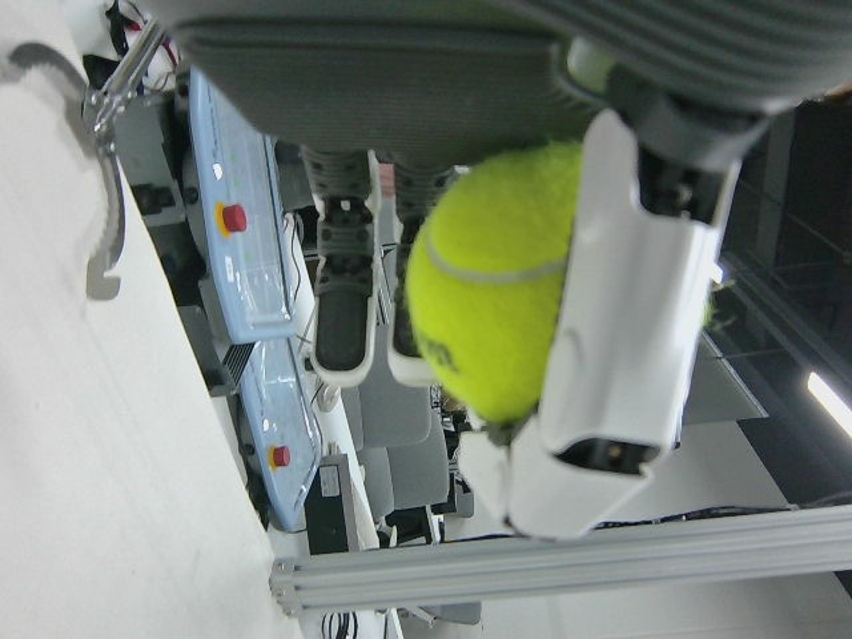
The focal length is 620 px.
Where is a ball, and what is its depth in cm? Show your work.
Location: (499, 286)
Edges: (465, 403), (505, 154)
Size in the image = √((505 - 465)² + (403 - 154)²) = 252 px
Physical size ≈ 4.4 cm
Distance = focal length · physical size / size in the image = 620 · 4.4 / 252 = 10.8 cm
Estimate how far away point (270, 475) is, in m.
0.823
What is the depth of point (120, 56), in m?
0.636
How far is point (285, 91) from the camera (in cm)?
9.0
